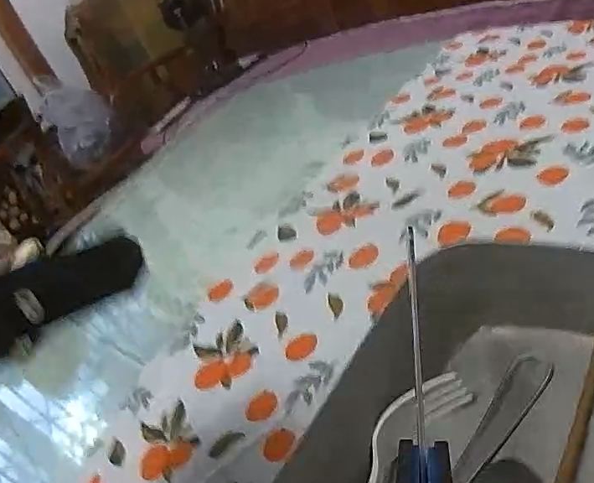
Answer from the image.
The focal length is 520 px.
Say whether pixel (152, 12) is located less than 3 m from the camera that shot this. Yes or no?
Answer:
Yes
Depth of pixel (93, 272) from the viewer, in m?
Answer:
0.132 m
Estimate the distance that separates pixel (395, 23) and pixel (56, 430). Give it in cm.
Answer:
129.2 cm
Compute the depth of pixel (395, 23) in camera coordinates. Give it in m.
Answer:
1.331 m
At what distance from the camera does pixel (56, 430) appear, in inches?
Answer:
15.5 in
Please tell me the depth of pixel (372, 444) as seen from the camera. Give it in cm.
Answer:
19.6 cm
